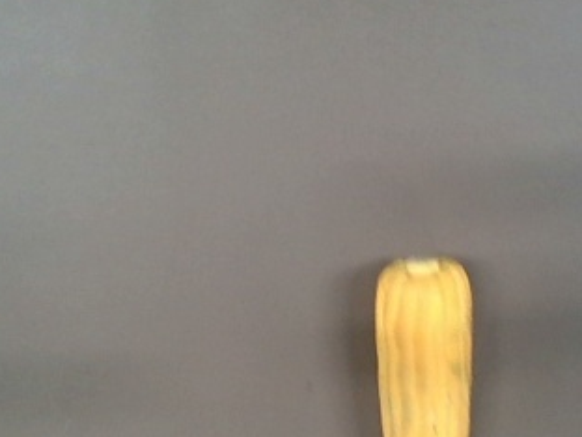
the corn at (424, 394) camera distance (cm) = 36
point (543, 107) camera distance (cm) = 37
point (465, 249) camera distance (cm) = 39
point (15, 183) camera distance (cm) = 38
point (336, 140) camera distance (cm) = 38
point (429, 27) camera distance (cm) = 37
